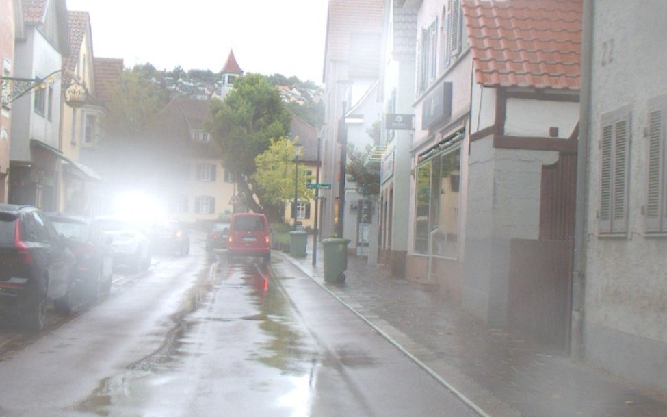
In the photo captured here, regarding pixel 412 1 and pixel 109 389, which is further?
pixel 412 1

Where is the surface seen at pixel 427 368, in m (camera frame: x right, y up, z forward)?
(0.98, -1.60, 11.71)

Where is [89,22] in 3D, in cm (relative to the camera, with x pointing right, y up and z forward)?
(-1124, 819, 5052)

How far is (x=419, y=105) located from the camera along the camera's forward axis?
29.7 metres

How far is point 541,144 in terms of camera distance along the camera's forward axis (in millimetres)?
17460

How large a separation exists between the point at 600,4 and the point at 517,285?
568cm

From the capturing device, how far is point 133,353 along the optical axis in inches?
483

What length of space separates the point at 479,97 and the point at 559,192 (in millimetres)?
2440

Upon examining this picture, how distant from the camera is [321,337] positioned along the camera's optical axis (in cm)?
1493

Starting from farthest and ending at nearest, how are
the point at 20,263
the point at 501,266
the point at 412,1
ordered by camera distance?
the point at 412,1
the point at 501,266
the point at 20,263

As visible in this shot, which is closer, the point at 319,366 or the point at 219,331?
the point at 319,366

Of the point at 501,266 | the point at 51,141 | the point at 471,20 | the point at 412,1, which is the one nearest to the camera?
the point at 501,266

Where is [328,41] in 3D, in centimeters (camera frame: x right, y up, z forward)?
(-42, 1126, 7849)

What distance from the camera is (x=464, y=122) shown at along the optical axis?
71.8 ft

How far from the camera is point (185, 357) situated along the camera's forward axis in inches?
494

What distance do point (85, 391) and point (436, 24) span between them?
18.2 m

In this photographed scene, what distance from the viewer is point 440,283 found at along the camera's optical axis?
2398 cm

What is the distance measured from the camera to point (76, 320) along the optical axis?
16.5 metres

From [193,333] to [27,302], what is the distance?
2.30 metres

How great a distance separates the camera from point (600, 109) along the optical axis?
1243 centimetres

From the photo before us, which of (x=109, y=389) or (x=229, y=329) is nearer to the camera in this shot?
(x=109, y=389)

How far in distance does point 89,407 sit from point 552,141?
10.5 meters

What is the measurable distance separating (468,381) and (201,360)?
332cm
